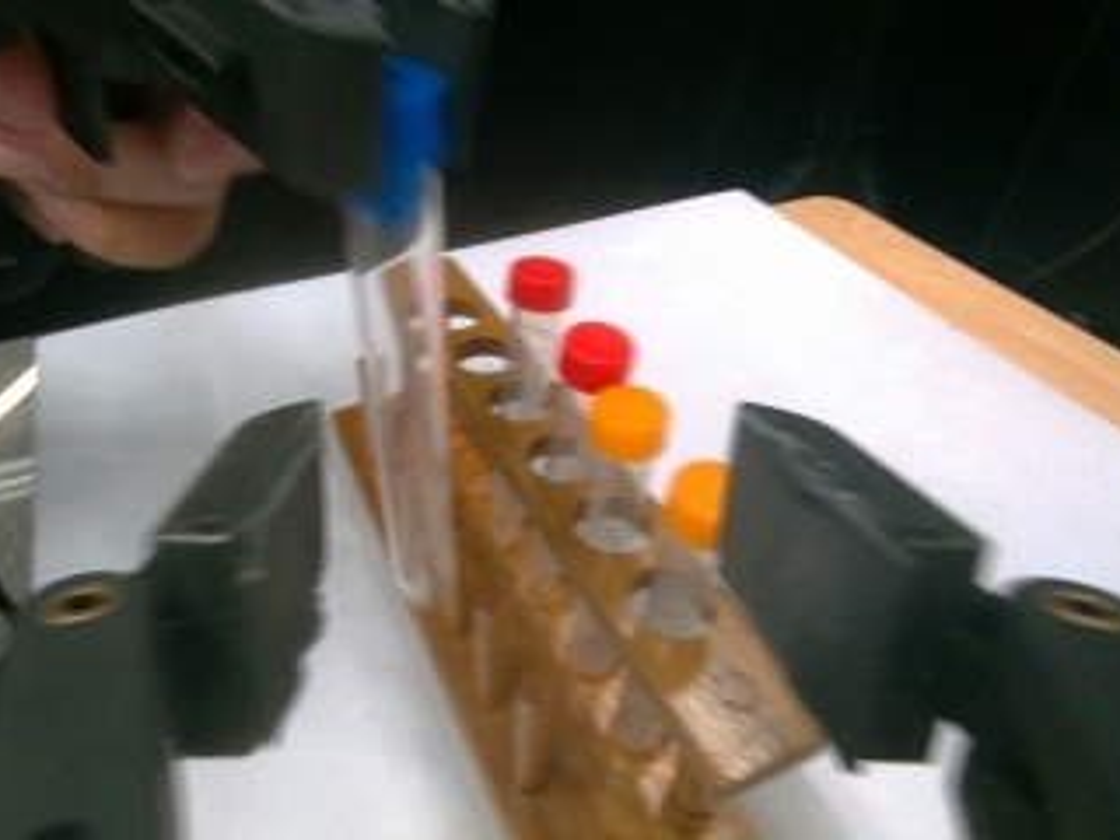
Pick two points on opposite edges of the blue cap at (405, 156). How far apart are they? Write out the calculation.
Physical size ≈ 2.2 cm
Endpoints: (389, 226), (426, 66)
Apparent size = sqrt((426 - 389)^2 + (226 - 66)^2) = 164 px
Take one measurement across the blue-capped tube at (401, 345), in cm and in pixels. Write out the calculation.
Physical size ≈ 1.4 cm
Endpoints: (363, 346), (446, 344)
Apparent size = sqrt((446 - 363)^2 + (346 - 344)^2) = 83 px
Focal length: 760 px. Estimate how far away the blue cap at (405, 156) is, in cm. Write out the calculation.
Depth = focal length * physical size / apparent size = 760 * 2.2 / 164 = 10.2 cm
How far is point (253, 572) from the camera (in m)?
0.07
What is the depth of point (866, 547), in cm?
7.2
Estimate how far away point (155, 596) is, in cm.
6.9
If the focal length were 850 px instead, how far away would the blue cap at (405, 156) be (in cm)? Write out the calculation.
Depth = focal length * physical size / apparent size = 850 * 2.2 / 164 = 11.4 cm
